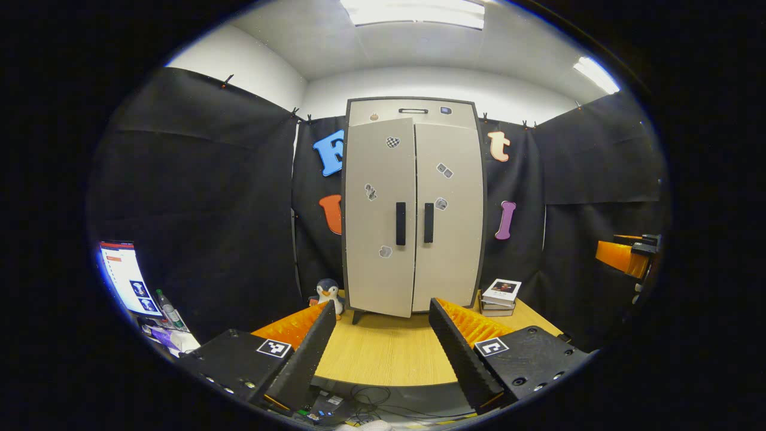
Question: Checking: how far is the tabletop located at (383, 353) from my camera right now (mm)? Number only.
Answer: 451

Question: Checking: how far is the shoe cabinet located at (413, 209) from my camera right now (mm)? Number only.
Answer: 438

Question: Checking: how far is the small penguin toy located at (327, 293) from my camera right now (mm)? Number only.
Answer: 616

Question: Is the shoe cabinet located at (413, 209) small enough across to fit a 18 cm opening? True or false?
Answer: False

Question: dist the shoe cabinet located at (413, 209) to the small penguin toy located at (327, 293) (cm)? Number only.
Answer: 46.0

